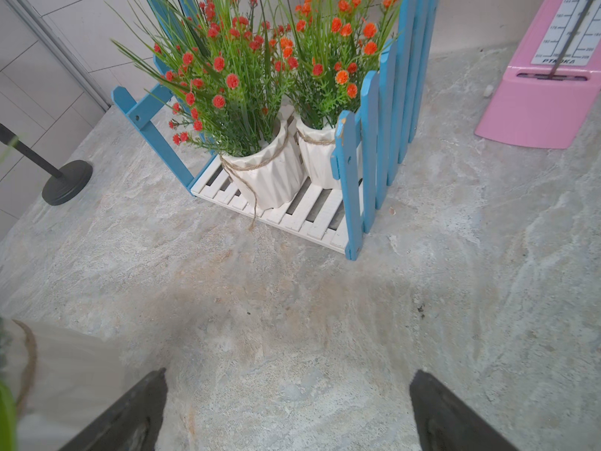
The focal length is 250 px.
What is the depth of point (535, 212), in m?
0.264
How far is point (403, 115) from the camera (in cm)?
28.4
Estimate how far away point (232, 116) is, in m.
0.240
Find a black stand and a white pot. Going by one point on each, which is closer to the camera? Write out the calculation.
Black stand: pixel (67, 182), depth ≈ 56.7 cm
White pot: pixel (275, 180), depth ≈ 30.6 cm
Comparison: 30.6 < 56.7
Closer: white pot
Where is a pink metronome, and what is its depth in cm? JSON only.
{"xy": [558, 69], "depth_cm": 25.4}
